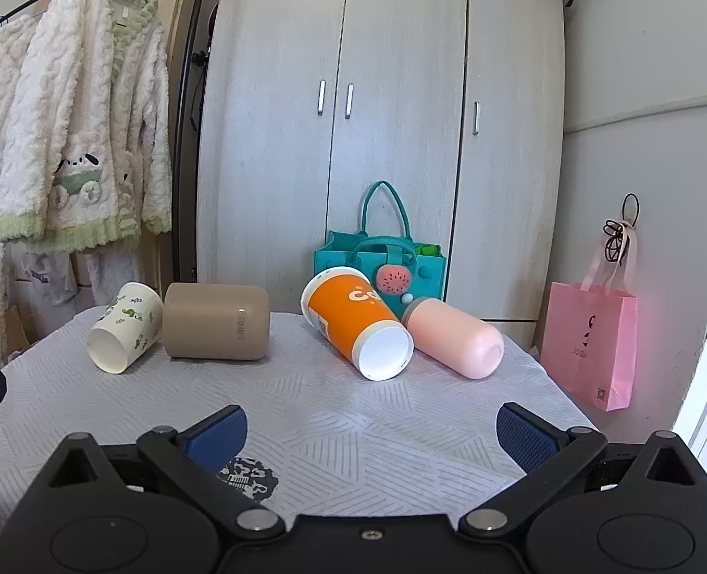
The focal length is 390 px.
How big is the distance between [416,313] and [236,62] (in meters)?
0.868

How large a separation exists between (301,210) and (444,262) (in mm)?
396

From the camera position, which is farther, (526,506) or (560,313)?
(560,313)

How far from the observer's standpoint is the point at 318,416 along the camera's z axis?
295mm

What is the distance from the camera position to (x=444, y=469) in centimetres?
24.1

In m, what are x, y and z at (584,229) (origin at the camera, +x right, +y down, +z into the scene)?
(0.662, -0.180, 0.972)

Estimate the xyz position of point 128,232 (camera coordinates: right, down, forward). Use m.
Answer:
(-0.484, -0.126, 0.732)

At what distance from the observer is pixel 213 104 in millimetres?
902

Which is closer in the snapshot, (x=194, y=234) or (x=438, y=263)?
(x=438, y=263)

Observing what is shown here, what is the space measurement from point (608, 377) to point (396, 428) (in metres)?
0.664

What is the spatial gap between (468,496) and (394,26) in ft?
3.606

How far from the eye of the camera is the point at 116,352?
0.312 m

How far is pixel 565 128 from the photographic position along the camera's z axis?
105.1 centimetres

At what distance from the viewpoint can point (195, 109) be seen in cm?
115.7

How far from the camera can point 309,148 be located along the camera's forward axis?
3.166 feet

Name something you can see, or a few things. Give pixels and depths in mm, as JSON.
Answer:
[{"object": "pink tumbler", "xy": [455, 340], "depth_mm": 380}, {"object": "grey-patterned tablecloth", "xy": [314, 426], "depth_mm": 282}, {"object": "orange cup", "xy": [356, 329], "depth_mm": 364}]

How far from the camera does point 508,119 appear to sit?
3.279 feet

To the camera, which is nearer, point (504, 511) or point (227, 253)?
point (504, 511)
